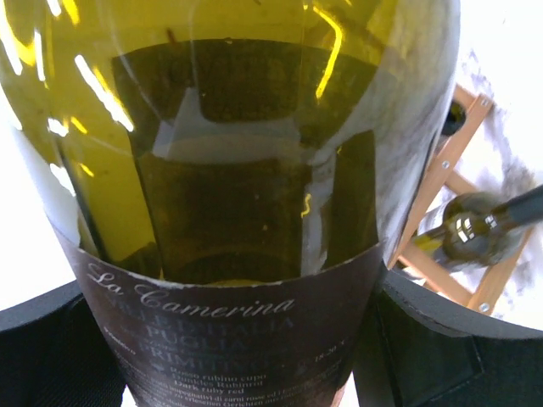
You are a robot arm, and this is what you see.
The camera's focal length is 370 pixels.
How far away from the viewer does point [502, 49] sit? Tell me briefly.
That's 16.6 inches.

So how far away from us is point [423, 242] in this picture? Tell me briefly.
15.3 inches or so.

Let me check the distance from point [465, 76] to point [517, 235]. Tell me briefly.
Roughly 10.0 inches in a straight line.

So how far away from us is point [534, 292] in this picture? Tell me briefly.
15.7 inches or so.

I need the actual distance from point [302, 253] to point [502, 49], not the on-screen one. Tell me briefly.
Approximately 18.6 inches.

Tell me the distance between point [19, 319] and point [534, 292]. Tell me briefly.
Straight line: 18.7 inches.

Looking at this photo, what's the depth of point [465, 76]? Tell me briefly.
Around 19.1 inches.

